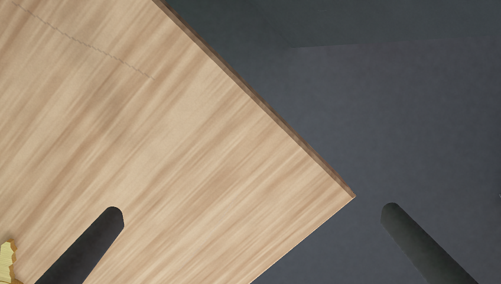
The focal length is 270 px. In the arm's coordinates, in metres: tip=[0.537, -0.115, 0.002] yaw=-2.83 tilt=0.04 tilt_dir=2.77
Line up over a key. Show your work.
Key: pixel (7, 262)
Going straight down, the gripper lands at: (250, 191)
Error right in the image ≈ -0.125 m
Error up in the image ≈ -0.035 m
Image right, in the arm's axes = (cos(yaw), sin(yaw)) = (cos(-2.83), sin(-2.83)) = (-0.952, -0.307)
Image up, in the arm's axes = (-sin(yaw), cos(yaw)) = (0.307, -0.952)
Move = error right × image right + error up × image up = -0.125 × (-0.952, -0.307) + (-0.035) × (0.307, -0.952) = (0.108, 0.072) m
Target = tip + move = (0.537, -0.115) + (0.108, 0.072) = (0.645, -0.043) m
Length of the move = √(0.108² + 0.072²) = 0.130 m
Already lined up (within 0.02 m)? 0.130 ≥ 0.02, so no
